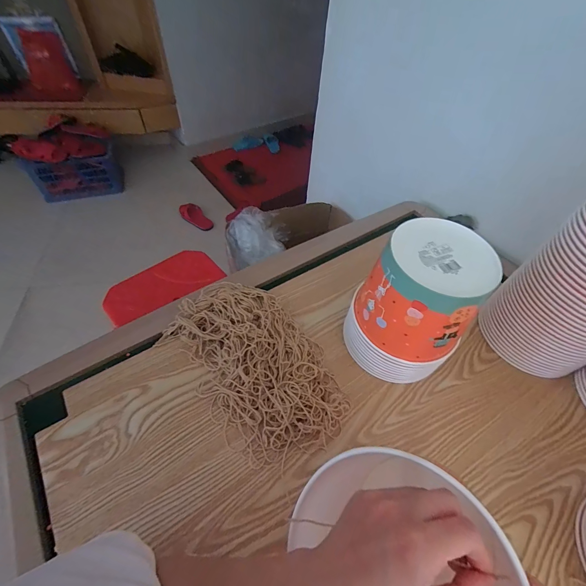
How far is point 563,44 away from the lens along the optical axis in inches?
24.83

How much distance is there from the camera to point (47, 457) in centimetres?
40.3

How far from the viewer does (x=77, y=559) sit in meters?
0.23

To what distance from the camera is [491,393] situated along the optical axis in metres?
0.48

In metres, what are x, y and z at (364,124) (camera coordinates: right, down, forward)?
(0.211, -0.497, 0.918)

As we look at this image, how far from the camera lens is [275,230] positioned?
3.417ft

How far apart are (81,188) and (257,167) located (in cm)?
113.2

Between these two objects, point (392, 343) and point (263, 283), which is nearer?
point (392, 343)

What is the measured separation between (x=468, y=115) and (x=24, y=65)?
219.1 centimetres

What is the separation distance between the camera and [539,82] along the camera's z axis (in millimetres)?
680

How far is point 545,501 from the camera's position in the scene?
401 mm

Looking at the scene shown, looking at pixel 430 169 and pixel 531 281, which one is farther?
pixel 430 169

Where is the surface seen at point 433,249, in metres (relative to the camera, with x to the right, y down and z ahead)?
(0.174, -0.054, 0.385)

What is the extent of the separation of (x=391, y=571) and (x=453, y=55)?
0.95m

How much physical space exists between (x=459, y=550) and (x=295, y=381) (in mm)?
278

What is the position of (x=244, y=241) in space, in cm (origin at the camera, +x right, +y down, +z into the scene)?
(-14.3, -15.1, 90.6)

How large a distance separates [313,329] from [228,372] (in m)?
0.16

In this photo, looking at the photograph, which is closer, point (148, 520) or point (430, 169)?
point (148, 520)

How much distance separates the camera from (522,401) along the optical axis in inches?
18.59

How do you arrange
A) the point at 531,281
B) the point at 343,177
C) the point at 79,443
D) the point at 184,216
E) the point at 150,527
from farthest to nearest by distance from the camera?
the point at 184,216
the point at 343,177
the point at 531,281
the point at 79,443
the point at 150,527

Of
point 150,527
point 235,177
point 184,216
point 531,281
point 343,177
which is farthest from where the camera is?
point 235,177

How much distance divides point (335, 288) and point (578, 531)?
1.482ft

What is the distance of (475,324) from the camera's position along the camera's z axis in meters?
0.56
